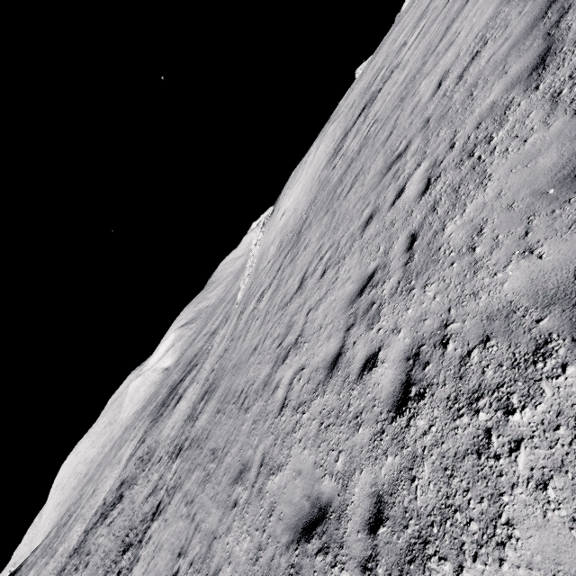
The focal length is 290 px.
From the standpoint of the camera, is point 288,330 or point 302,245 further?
point 302,245

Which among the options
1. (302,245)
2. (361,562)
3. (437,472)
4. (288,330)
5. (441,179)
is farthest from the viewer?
(302,245)

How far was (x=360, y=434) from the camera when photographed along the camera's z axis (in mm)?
4113

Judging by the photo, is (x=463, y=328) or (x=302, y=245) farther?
(x=302, y=245)

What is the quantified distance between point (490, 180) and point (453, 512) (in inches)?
163

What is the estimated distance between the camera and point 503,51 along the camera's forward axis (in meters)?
5.52

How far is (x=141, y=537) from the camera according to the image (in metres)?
16.5

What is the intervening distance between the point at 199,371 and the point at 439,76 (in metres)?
35.0

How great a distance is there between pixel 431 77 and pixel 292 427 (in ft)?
34.7

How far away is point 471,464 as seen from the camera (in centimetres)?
259

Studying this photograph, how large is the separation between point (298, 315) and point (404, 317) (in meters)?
5.31

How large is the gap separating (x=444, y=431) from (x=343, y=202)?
9.51 m

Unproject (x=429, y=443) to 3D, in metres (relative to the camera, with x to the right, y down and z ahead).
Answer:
(1.51, 1.65, 3.06)

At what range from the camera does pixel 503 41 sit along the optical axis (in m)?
5.71

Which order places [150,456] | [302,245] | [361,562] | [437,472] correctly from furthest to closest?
[150,456] → [302,245] → [361,562] → [437,472]

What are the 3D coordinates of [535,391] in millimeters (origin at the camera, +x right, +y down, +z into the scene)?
(2057, 866, 2398)

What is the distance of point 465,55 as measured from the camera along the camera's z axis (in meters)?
7.16

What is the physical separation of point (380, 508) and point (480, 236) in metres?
3.54

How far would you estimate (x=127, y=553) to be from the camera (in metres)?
17.8

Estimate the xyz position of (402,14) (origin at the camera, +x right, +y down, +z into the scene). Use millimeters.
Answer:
(11629, -27683, 29188)

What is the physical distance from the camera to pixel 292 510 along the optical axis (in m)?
4.75

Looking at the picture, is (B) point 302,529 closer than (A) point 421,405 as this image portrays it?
No

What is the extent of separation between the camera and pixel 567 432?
2.09m
